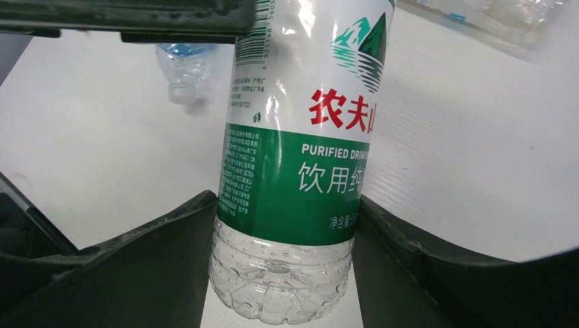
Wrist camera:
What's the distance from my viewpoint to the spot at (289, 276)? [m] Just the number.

0.102

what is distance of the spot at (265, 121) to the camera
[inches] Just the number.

3.8

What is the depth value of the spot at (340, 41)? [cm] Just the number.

9.5

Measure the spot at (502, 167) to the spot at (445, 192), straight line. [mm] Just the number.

57

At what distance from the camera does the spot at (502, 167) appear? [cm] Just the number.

28.2

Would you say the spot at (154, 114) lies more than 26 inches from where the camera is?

no

